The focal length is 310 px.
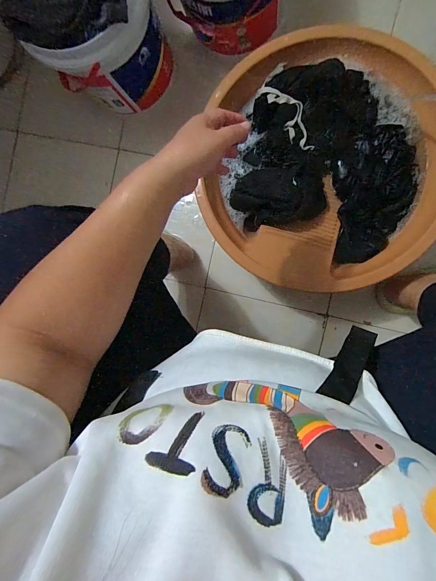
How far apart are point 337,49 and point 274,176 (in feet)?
0.882

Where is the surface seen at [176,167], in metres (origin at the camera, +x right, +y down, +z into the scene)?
(-0.039, -0.122, 0.300)

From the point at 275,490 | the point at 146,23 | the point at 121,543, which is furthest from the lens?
the point at 146,23

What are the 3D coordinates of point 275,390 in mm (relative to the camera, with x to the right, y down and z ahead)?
(50, 84, 260)

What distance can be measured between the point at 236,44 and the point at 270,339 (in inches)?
26.62

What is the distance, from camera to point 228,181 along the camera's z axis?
2.138 feet

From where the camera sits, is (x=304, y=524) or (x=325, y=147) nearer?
(x=304, y=524)

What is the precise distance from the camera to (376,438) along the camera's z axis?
203 millimetres

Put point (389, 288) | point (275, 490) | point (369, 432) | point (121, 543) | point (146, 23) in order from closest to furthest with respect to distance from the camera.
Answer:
point (121, 543) < point (275, 490) < point (369, 432) < point (146, 23) < point (389, 288)

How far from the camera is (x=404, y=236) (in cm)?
55.7

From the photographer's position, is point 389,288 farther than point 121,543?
Yes

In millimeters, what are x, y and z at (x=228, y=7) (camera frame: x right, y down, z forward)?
(25, -572, 593)

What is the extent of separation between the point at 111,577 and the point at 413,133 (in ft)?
2.468

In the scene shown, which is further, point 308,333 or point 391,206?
point 308,333

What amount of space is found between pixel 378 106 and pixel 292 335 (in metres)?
0.517

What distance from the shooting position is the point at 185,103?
854 mm

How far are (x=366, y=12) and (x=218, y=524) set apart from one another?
1.103 m

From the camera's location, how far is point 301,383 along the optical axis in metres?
0.291

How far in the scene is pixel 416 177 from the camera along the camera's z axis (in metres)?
0.578

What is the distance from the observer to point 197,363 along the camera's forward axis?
324mm

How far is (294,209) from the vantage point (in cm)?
62.7

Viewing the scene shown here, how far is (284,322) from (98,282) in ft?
1.746

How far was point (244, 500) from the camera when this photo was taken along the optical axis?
0.173m
